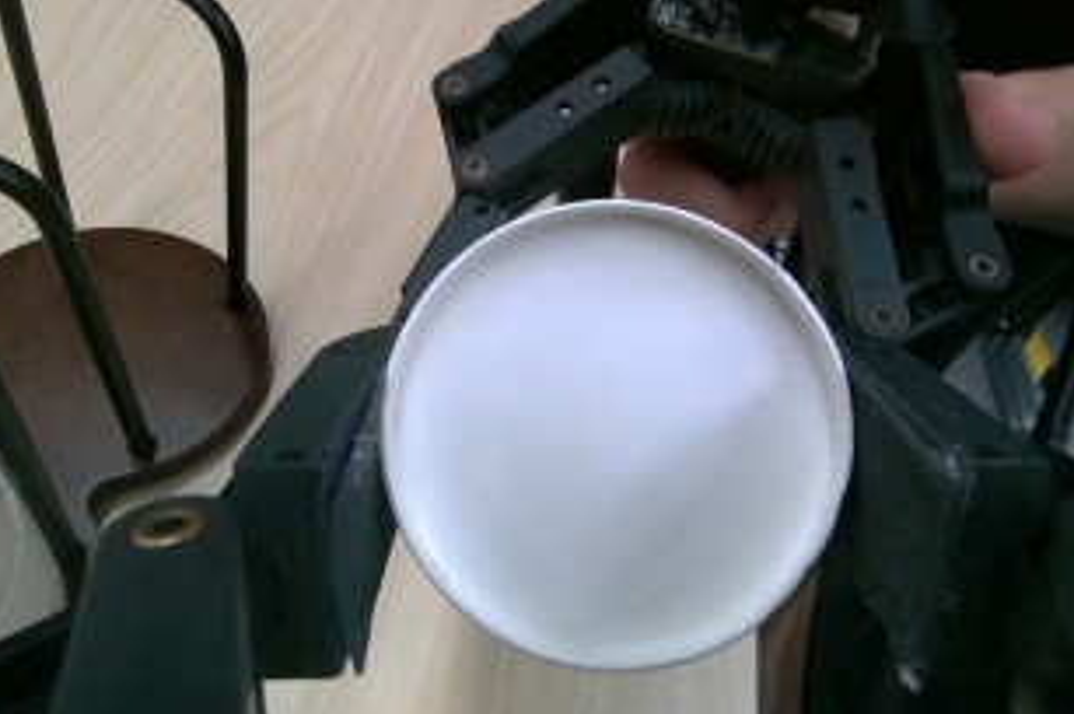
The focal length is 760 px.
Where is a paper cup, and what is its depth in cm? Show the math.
Position in the image: (617, 404)
Endpoints: (617, 201), (617, 666)
Span in the image = 666 - 201 = 465 px
True span: about 5.1 cm
Depth = focal length * true span / span in the image = 760 * 5.1 / 465 = 8.3 cm
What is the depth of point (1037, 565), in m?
0.067
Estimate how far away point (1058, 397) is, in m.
1.197
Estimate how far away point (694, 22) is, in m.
0.163
